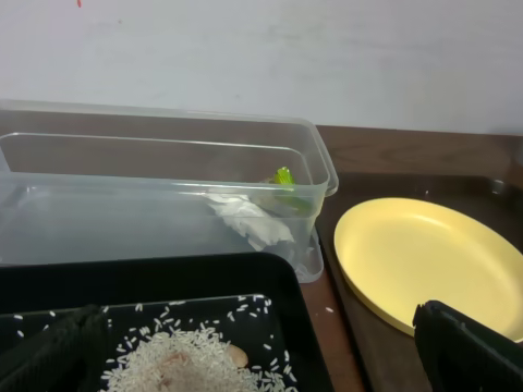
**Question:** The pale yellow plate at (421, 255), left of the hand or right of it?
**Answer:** The side of the gripper that the pale yellow plate at (421, 255) is on is the right.

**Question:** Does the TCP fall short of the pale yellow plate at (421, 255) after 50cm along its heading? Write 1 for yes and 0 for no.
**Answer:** 0

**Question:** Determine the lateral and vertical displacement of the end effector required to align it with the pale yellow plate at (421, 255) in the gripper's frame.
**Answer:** The in-plane displacement from the gripper axis to the pale yellow plate at (421, 255) amounts to 16.1cm right and 13.5cm down.

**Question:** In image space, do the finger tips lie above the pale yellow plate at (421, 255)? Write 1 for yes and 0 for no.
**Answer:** 0.

